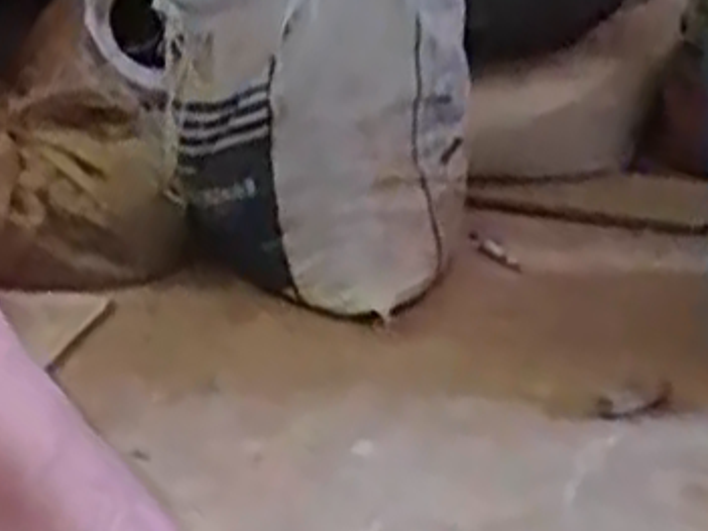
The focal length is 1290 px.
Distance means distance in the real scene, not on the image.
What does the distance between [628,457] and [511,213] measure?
52.3 cm

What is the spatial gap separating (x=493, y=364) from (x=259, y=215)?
0.909 ft

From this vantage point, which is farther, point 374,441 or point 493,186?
point 493,186

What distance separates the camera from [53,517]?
1.203ft

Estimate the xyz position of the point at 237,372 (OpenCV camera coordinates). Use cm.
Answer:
(-10.0, 9.1, 109.7)

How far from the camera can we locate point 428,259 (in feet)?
3.89

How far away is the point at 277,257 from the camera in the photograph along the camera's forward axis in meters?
1.19

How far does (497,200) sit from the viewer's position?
55.84 inches

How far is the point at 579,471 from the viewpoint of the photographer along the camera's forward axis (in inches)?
35.63

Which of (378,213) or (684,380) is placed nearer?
(684,380)

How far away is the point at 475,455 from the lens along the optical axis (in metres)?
0.95

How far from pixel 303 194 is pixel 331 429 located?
10.25 inches

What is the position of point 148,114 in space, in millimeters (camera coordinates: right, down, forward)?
(-221, -162, 1380)

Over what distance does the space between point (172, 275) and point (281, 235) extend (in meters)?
0.11

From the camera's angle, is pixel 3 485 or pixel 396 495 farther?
pixel 396 495

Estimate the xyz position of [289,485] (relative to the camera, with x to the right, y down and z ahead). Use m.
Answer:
(-0.046, 0.155, 0.908)

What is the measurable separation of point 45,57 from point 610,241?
2.290ft

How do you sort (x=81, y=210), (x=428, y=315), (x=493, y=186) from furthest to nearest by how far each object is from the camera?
(x=493, y=186) > (x=81, y=210) > (x=428, y=315)

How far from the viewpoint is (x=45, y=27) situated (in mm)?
1501

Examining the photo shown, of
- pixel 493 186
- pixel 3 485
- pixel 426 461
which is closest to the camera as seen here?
pixel 3 485

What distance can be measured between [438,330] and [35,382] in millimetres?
737

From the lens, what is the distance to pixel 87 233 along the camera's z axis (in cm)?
126.4

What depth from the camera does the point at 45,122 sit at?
1471 mm
